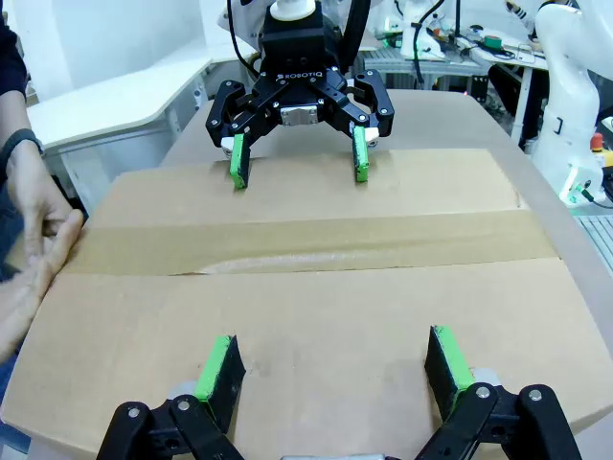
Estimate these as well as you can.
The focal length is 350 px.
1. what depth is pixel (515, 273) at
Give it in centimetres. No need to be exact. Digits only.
18
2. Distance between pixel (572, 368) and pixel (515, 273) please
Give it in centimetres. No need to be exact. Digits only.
7
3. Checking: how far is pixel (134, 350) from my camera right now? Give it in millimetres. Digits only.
161
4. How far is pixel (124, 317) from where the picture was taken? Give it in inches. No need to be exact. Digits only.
7
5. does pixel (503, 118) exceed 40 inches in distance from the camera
yep
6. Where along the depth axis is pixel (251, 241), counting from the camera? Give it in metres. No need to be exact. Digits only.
0.22
